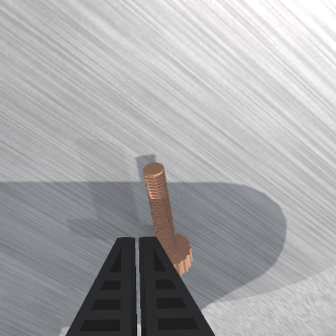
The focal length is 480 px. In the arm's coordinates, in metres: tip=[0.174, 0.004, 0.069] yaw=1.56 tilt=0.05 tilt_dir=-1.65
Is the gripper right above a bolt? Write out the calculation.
Bolt: pixel (164, 218)
Going straight down, the gripper lands at: (139, 196)
Error right in the picture ~ 0.008 m
Error up in the picture ~ 0.001 m
Picture right, in the arm's axes = (cos(yaw), sin(yaw)) = (cos(1.56), sin(1.56)) = (0.011, 1.000)
Picture up, in the arm's axes = (-sin(yaw), cos(yaw)) = (-1.000, 0.011)
Move = error right * picture right + error up * picture up = 0.008 * (0.011, 1.000) + 0.001 * (-1.000, 0.011) = (-0.001, 0.008) m
Goal = tip + move = (0.174, 0.004) + (-0.001, 0.008) = (0.173, 0.012) m
Distance to move = sqrt((-0.001)**2 + 0.008**2) = 0.008 m
Lined up (within 0.02 m)? 0.008 < 0.02, so yes
